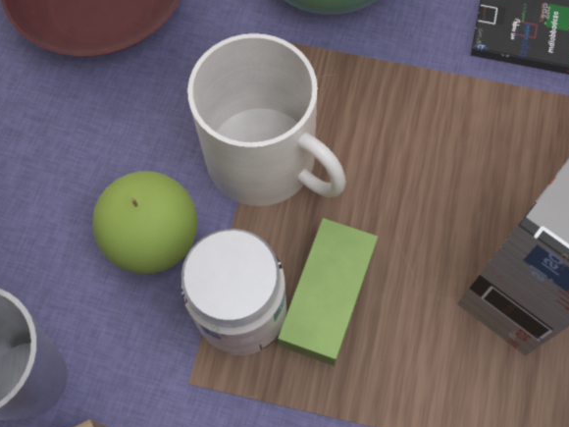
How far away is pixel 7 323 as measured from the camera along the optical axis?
499 mm

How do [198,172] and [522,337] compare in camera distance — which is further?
[198,172]

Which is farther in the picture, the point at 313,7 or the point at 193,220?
the point at 313,7

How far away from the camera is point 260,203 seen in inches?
22.35

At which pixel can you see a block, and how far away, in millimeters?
(327, 292), 519 millimeters

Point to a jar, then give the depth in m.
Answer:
(234, 291), 0.451 m

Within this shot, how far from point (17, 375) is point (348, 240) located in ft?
0.813

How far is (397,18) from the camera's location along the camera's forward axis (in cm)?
63.2

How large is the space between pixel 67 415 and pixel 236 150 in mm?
217

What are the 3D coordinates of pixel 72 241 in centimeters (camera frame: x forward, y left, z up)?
(56.7, 15.8, -2.1)

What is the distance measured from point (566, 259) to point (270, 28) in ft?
1.121

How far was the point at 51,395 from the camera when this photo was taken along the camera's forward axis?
0.499 m

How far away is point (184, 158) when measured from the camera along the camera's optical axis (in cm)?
59.0

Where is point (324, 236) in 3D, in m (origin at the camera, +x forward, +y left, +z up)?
(0.534, -0.028, -0.016)

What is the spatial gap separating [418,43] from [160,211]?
10.40 inches

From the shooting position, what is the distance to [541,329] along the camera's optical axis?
47.2 centimetres

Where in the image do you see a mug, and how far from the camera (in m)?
(258,109), 0.597 m

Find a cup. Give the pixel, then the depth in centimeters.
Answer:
(12, 360), 53.2 centimeters

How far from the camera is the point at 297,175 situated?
0.547m

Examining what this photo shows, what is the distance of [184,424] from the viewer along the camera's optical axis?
51.8 centimetres
